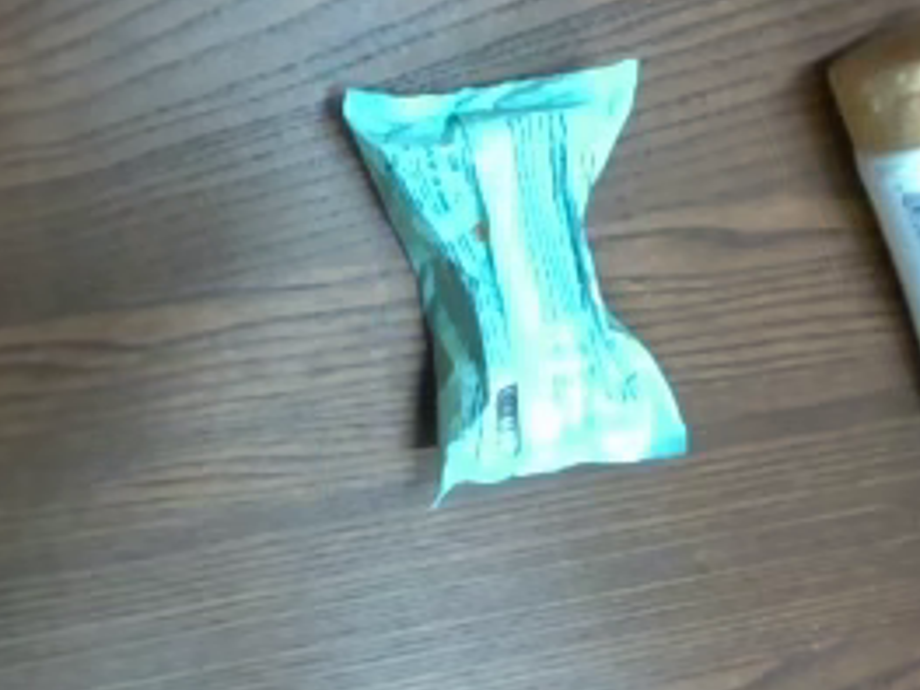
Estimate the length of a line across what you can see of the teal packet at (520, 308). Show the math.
Physical size: about 11.7 cm
Edge pixels: (489, 90), (544, 471)
Size in pixels = sqrt((544 - 489)^2 + (471 - 90)^2) = 385 px
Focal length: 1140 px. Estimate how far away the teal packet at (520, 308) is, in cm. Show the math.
Distance = focal length * physical size / size in pixels = 1140 * 11.7 / 385 = 34.6 cm
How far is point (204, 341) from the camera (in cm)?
35.0
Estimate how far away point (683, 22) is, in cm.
35.7
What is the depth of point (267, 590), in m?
0.365
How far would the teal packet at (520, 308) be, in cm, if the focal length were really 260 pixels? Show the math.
Distance = focal length * physical size / size in pixels = 260 * 11.7 / 385 = 7.9 cm
